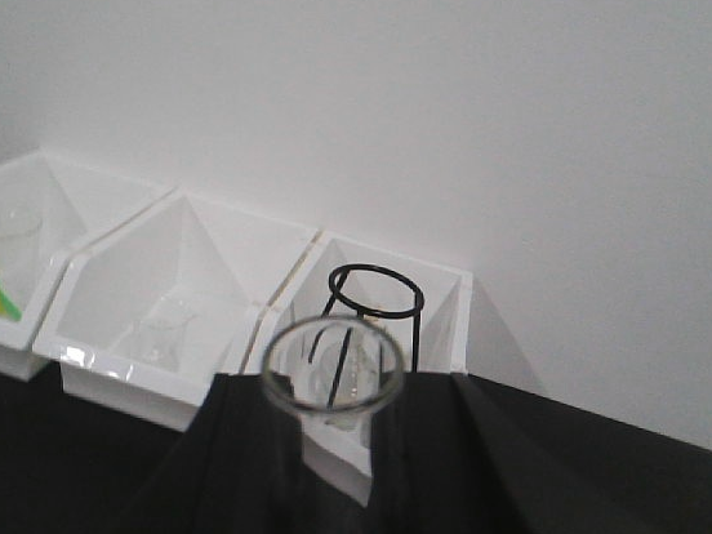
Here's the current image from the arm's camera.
<question>Is it the spot at x=568, y=187 or the spot at x=179, y=296 that's closer to the camera?</question>
<answer>the spot at x=568, y=187</answer>
<question>Farther one, the spot at x=642, y=53 or the spot at x=373, y=463?</question>
<answer>the spot at x=642, y=53</answer>
<question>In the actual world, the spot at x=568, y=187 is how far from the spot at x=501, y=396?</question>
<answer>21.9 centimetres</answer>
<question>How far off is the spot at x=317, y=399 from whoever took this picture?</question>
<answer>11.1 centimetres</answer>
<question>Using depth, how far is the spot at x=373, y=463 from the spot at x=642, y=53?</question>
<answer>51.8 centimetres</answer>
<question>Say whether the spot at x=677, y=151 is located less than 30 centimetres from the camera that shot this.</question>
<answer>no</answer>
<question>Given 100 centimetres, is the spot at x=501, y=396 nearer the camera than that?</question>
<answer>yes</answer>
